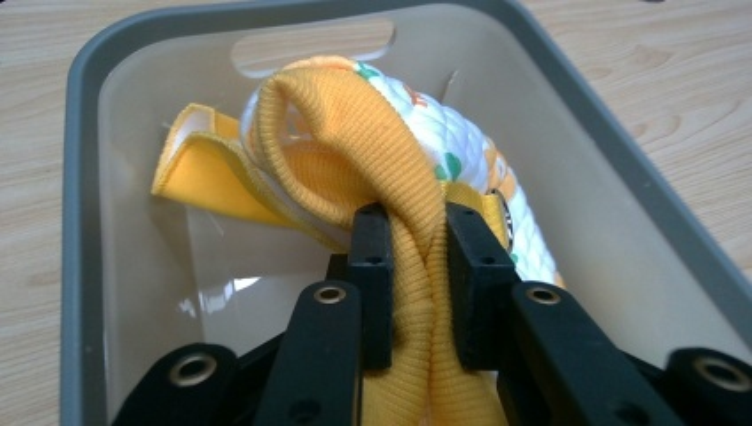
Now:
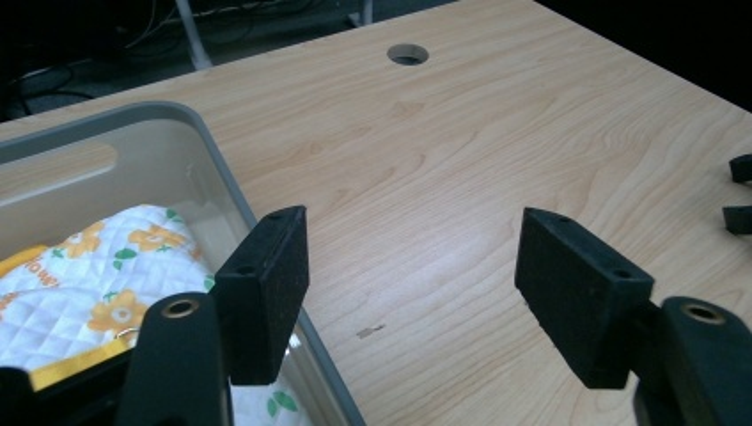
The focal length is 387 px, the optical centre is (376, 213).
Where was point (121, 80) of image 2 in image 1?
out of view
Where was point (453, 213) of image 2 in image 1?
[722, 195]
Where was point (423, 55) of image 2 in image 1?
out of view
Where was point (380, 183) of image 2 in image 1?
hidden
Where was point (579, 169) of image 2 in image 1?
out of view
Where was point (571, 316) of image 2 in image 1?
on the gripper
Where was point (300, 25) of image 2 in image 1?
out of view
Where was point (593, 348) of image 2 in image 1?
on the gripper
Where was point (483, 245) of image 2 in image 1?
out of view
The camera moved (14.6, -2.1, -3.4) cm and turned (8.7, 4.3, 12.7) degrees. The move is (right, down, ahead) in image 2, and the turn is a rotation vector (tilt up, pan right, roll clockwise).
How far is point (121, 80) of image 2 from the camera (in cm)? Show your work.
Same point in image 1: out of view, so can't triangulate
Depth by eye ≈ 150.0 cm
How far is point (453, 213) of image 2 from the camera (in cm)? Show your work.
Same point in image 1: (722, 195)
Lens distortion: small
Corrected for the turn = (722, 195) rotated by (-8.7, -4.3, -12.7) degrees = (665, 185)
Shift in x = 665 − 453 = 212 px
Pixels from centre = 665 − 376 = 289 px
Depth = (focal length × move right − pixels from centre × move ahead) ÷ shift = (387 × 14.6 − 289 × (-3.4)) ÷ 212 = (5650.2 − (-982.6)) ÷ 212 = 6632.8 ÷ 212 = 31.3 cm
